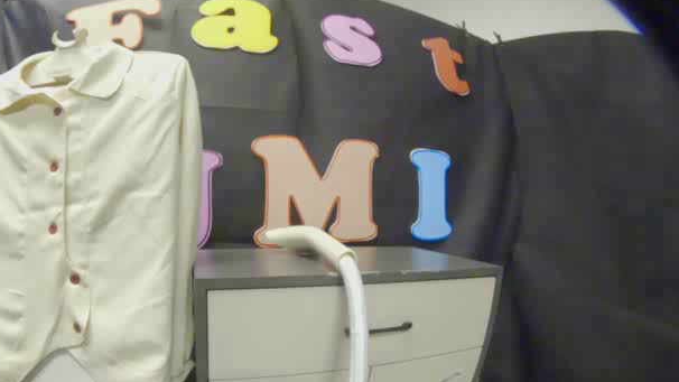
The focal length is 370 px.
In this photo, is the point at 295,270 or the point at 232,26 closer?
the point at 295,270

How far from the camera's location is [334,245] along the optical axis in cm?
54.7

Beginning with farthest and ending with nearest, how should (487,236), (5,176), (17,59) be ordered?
(487,236) > (17,59) > (5,176)

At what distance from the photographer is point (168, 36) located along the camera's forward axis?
2.791 feet

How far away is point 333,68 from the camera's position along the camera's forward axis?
1.043 meters

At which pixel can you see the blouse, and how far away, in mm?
(73, 226), 390 mm

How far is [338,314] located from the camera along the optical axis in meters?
0.495

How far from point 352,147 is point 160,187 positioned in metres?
0.643

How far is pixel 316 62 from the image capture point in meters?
1.024

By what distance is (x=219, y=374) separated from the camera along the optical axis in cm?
42.3

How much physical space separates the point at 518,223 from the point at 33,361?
145.4 cm

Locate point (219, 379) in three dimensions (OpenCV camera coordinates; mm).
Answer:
(-155, 296, 423)

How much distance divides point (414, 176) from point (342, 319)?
0.695 m

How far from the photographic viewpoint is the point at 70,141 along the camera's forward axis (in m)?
0.414

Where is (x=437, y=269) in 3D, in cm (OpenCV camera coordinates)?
(16.5, 13.3, 57.8)

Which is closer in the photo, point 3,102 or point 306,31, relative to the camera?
point 3,102

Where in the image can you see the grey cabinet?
[343,359]

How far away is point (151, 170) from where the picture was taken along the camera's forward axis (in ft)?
1.494

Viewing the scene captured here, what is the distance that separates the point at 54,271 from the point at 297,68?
855mm
